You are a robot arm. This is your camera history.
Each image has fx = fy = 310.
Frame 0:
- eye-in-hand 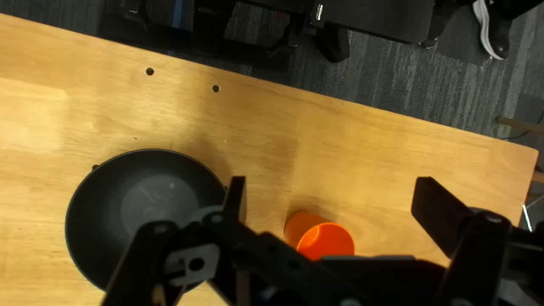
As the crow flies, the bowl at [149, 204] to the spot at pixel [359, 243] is 310 millimeters.
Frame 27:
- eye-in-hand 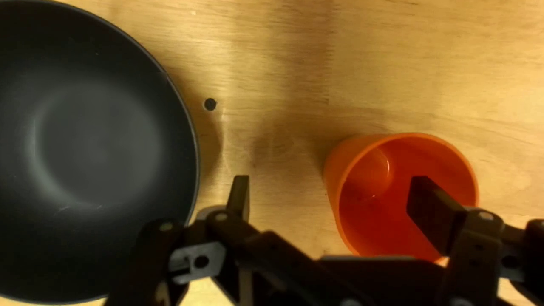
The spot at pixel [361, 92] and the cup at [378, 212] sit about 92 millimeters from each other.
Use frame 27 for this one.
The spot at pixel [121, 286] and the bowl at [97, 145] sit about 185 millimeters from each other.
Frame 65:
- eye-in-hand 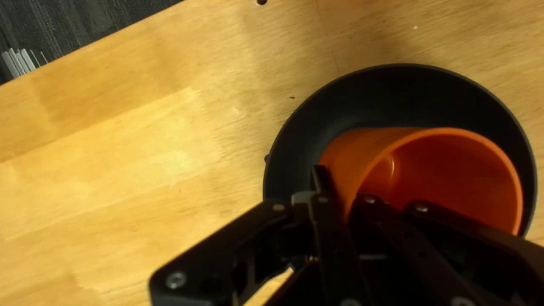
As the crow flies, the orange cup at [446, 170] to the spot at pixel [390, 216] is 87 millimeters.
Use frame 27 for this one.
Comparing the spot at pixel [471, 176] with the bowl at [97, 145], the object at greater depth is the bowl at [97, 145].
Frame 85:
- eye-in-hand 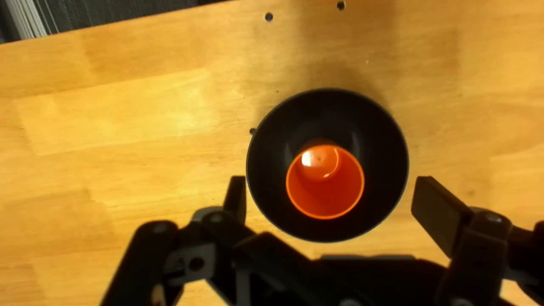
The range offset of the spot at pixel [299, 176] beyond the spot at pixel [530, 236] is 289 millimeters.
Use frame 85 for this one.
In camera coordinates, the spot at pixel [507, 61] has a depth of 347 millimeters.
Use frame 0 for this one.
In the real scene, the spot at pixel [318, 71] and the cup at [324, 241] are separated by 859 millimeters, point to point.
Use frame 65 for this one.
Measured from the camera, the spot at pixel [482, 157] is 150 millimeters away.
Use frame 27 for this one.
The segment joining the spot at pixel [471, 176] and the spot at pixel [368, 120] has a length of 91 millimeters.
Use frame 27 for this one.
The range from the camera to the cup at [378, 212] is 233 millimeters.
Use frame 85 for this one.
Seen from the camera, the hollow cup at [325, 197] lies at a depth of 366 millimeters.
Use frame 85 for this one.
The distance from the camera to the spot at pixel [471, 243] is 93 millimeters.
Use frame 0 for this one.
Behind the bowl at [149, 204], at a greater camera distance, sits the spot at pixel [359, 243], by 81 millimeters.
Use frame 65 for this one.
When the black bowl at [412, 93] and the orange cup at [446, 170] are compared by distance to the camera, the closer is the orange cup.
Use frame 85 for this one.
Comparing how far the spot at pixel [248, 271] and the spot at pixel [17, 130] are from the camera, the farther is the spot at pixel [17, 130].
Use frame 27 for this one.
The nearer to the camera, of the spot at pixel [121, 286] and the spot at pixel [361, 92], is the spot at pixel [121, 286].
